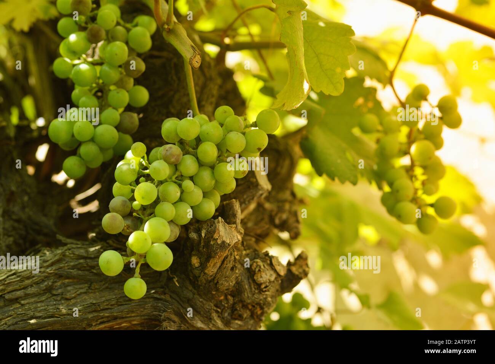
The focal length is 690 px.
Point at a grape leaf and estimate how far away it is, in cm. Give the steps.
Location: (327, 53)
Edge pixels: (323, 18), (330, 94)
Apparent size = √((330 - 323)² + (94 - 18)²) = 76 px
Actual size ≈ 5.5 cm
Distance = focal length · actual size / apparent size = 690 · 5.5 / 76 = 49.9 cm
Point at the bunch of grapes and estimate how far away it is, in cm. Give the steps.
Location: (178, 184)
Edge pixels: (101, 267), (262, 110)
Apparent size = √((262 - 101)² + (267 - 110)²) = 225 px
Actual size ≈ 14.8 cm
Distance = focal length · actual size / apparent size = 690 · 14.8 / 225 = 45.4 cm
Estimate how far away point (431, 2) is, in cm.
55.6
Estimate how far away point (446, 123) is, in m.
0.589
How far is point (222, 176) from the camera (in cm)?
45.8
